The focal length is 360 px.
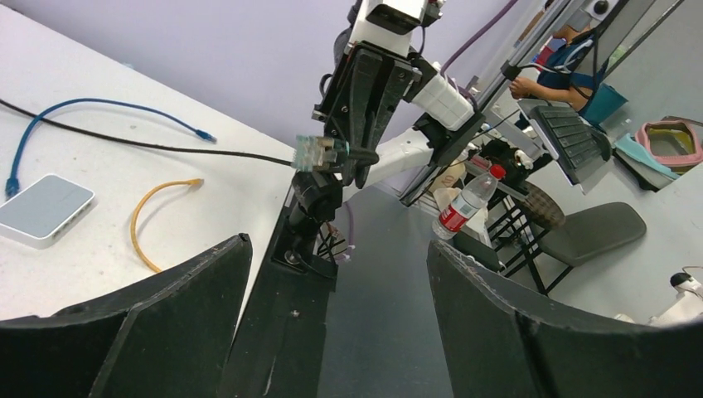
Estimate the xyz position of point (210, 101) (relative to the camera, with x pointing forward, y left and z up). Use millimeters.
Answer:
(872, 340, 249)

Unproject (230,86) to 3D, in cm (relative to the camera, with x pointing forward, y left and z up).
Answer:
(84.6, 28.3, 27.7)

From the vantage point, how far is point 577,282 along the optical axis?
2.349 meters

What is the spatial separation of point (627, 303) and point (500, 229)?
806 millimetres

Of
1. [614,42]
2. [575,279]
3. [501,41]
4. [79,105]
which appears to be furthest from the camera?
[575,279]

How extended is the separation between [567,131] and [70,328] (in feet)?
2.506

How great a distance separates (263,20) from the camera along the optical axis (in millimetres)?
746

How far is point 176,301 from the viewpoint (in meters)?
0.089

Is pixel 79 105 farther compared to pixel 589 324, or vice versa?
pixel 79 105

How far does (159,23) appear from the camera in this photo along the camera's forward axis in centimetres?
76.6

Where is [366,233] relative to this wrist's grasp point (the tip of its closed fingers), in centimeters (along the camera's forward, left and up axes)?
(64.5, -4.3, -4.9)

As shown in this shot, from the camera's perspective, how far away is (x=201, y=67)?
82.0 centimetres

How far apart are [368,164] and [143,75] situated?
70.2cm

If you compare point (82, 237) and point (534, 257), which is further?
point (534, 257)

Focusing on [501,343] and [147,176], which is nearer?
[501,343]

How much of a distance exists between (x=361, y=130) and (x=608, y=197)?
276.2 cm

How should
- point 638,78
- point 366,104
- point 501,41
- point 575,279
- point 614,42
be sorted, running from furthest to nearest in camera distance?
point 638,78 > point 575,279 > point 501,41 > point 614,42 > point 366,104

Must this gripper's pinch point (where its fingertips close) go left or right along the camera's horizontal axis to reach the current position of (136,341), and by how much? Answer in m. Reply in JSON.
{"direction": "left", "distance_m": 0.039}

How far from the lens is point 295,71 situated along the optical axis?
81.0 centimetres

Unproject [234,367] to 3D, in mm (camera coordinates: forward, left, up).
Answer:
(470, 152, -217)

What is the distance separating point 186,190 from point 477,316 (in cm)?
63.4

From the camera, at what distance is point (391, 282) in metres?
0.726

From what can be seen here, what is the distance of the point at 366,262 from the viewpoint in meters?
0.728

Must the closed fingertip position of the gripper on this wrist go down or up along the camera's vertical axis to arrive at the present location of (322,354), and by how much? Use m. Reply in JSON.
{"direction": "down", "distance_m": 0.212}

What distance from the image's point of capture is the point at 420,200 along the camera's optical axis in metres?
1.010

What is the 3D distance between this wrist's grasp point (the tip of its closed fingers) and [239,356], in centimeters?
41.1

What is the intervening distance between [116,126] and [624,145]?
288.8 centimetres
